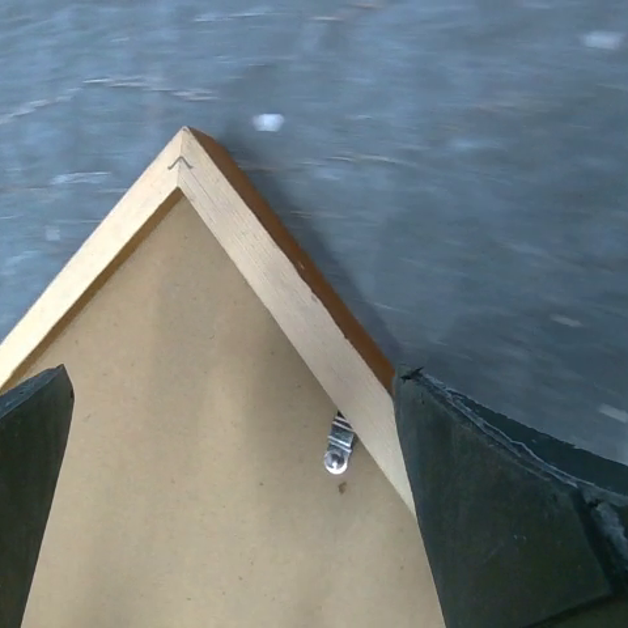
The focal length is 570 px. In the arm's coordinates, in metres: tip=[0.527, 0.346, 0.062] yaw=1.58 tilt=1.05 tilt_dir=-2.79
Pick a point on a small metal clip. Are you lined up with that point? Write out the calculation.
Small metal clip: at (340, 441)
Going straight down, the gripper lands at: (294, 374)
Error right in the picture ≈ 0.016 m
Error up in the picture ≈ -0.021 m
Picture right, in the arm's axes = (cos(yaw), sin(yaw)) = (cos(1.58), sin(1.58)) = (-0.009, 1.000)
Picture up, in the arm's axes = (-sin(yaw), cos(yaw)) = (-1.000, -0.009)
Move = error right × picture right + error up × picture up = 0.016 × (-0.009, 1.000) + (-0.021) × (-1.000, -0.009) = (0.021, 0.016) m
Target = tip + move = (0.527, 0.346) + (0.021, 0.016) = (0.548, 0.362) m
Distance to move = √(0.021² + 0.016²) = 0.026 m
Lined up (within 0.02 m)? 0.026 ≥ 0.02, so no
